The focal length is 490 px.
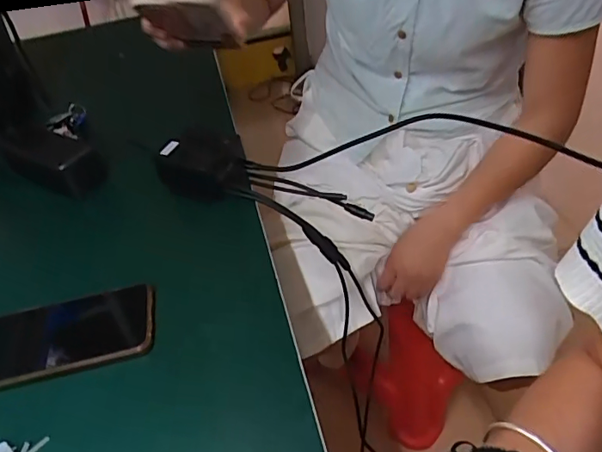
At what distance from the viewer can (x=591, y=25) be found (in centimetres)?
60.0

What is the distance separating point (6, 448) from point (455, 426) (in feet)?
3.00

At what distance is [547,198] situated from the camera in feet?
2.32

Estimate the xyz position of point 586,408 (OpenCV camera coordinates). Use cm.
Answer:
(18.9, 12.0, 32.7)

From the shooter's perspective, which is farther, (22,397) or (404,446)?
(404,446)

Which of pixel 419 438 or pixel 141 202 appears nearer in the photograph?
pixel 141 202

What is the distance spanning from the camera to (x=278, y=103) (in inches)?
76.96

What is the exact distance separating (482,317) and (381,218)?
201mm

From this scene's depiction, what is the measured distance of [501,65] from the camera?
732 mm

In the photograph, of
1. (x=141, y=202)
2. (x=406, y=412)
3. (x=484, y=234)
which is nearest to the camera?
(x=141, y=202)

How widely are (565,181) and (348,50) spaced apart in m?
0.36

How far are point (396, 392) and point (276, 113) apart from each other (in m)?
1.31

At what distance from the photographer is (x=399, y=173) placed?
0.76m

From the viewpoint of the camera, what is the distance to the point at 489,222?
0.70 metres

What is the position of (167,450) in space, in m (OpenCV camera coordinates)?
(-0.096, 0.161, 0.352)

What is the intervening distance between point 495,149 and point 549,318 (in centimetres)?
23.8

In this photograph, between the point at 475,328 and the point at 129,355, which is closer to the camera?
the point at 129,355

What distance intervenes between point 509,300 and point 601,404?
334 millimetres

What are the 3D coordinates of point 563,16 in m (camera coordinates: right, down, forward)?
(0.306, -0.243, 0.582)

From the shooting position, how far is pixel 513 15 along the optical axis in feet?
2.04

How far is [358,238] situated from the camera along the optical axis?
71.4 cm

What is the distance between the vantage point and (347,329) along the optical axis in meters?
0.69

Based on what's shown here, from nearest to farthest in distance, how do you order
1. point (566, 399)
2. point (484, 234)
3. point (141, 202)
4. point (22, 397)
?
point (566, 399)
point (22, 397)
point (141, 202)
point (484, 234)
